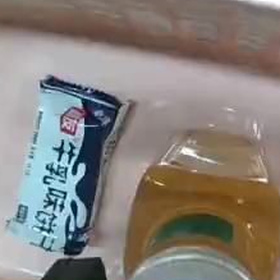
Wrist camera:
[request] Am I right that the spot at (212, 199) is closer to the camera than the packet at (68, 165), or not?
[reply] yes
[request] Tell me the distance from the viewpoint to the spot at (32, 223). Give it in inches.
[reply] about 11.0 in
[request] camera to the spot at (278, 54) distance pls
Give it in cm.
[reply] about 22.8 cm
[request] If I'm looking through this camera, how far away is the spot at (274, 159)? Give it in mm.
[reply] about 272 mm
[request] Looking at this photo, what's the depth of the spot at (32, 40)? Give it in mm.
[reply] about 283 mm
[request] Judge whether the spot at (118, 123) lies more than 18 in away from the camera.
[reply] no
